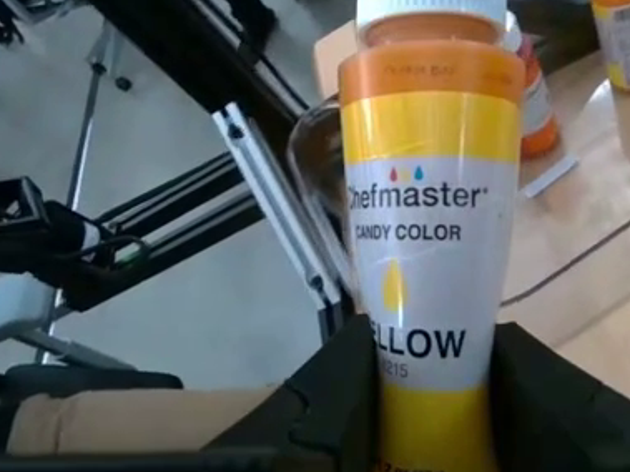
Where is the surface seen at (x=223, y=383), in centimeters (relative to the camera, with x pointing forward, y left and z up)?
(152.2, 24.7, -40.7)

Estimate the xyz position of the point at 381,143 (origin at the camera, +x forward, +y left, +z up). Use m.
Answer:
(0.086, -0.011, 0.015)

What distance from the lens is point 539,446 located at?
70 mm

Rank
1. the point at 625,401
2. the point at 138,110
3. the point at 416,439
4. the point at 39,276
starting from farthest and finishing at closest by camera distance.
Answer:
the point at 138,110
the point at 39,276
the point at 416,439
the point at 625,401

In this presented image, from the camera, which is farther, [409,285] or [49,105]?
[49,105]

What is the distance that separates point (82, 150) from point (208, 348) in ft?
5.22

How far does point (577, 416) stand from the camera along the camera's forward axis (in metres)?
0.06

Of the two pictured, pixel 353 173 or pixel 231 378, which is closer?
pixel 353 173

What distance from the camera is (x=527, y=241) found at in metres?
0.32

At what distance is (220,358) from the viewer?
1.58 m

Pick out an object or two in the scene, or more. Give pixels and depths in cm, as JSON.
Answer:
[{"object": "yellow food-colour bottle", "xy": [426, 201], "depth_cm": 8.3}]

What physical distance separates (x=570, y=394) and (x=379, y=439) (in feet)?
0.11

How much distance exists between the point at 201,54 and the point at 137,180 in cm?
210.8

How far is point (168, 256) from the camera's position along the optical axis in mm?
491

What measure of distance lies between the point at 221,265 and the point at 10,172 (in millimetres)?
1972

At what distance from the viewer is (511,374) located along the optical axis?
0.08 meters

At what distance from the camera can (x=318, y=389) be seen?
0.07 meters

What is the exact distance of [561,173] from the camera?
1.059 ft
